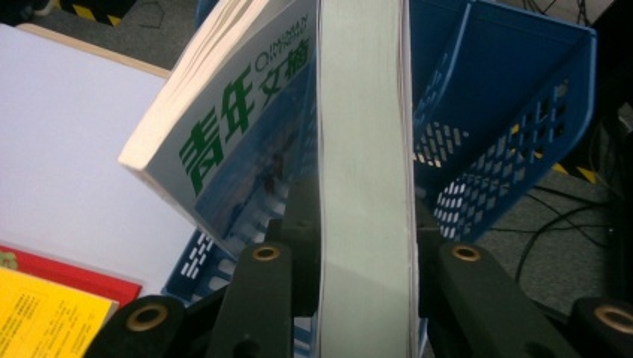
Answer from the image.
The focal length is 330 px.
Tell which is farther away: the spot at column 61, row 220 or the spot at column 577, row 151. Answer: The spot at column 577, row 151.
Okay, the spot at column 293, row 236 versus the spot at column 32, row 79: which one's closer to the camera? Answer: The spot at column 293, row 236.
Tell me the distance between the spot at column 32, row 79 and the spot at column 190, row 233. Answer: 36.6 cm.
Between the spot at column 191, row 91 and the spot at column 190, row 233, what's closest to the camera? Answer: The spot at column 191, row 91.
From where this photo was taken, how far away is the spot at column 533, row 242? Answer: 109.9 cm.
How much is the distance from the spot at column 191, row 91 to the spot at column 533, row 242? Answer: 124.9 cm.
